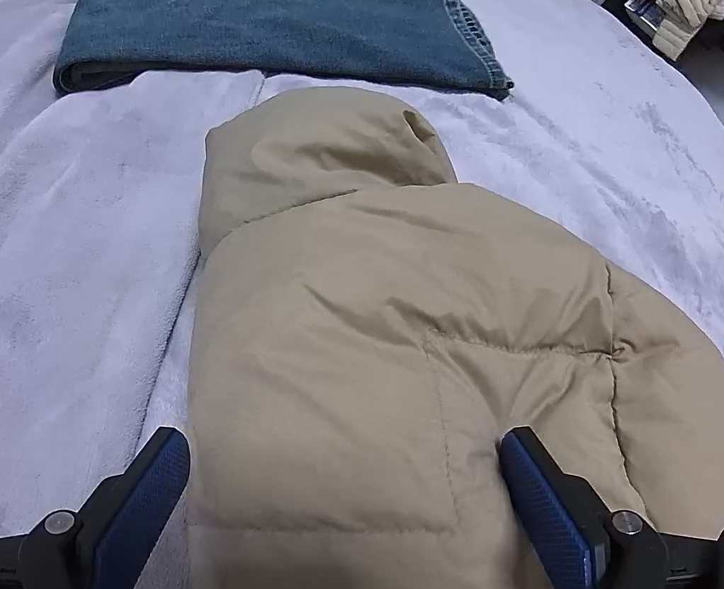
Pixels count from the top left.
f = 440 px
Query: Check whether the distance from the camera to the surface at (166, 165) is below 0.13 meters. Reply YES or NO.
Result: NO.
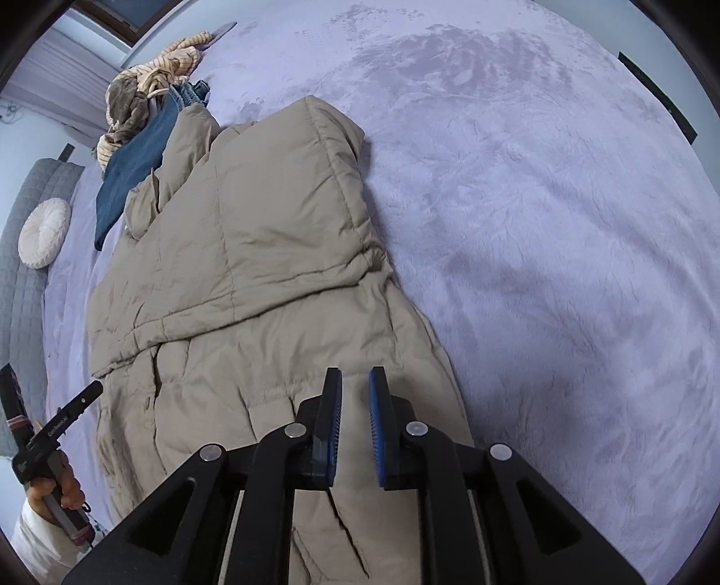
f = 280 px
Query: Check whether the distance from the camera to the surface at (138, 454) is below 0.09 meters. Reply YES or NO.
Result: NO.
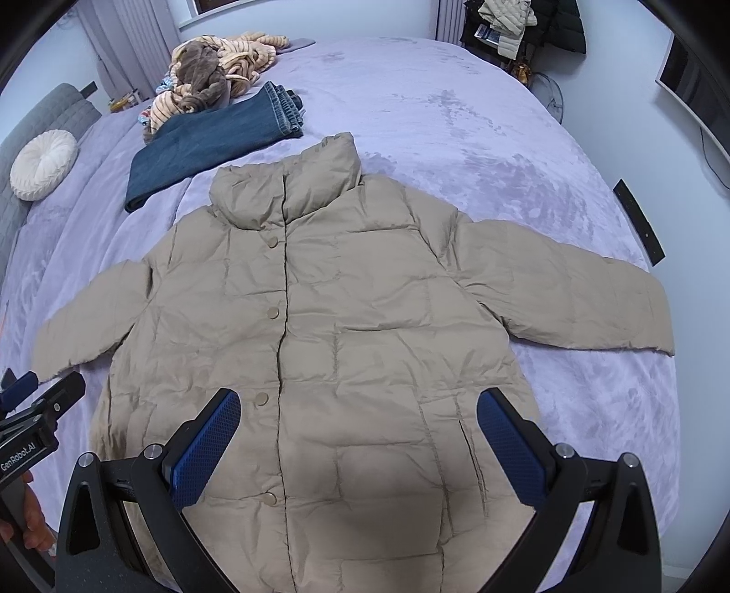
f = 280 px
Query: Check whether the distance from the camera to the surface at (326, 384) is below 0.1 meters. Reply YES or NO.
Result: NO.
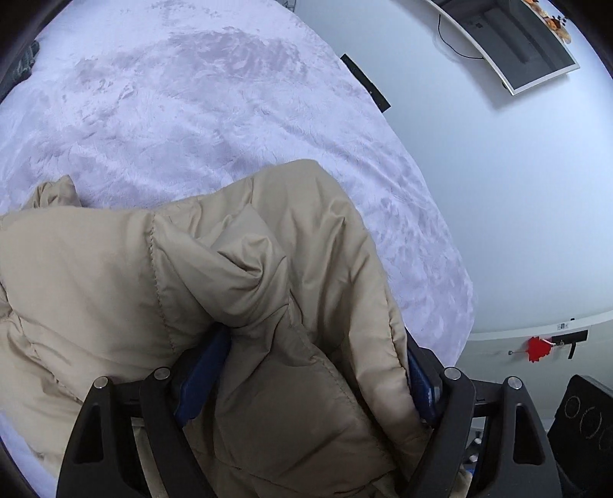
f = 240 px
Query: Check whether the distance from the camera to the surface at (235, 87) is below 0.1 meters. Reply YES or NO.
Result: NO.
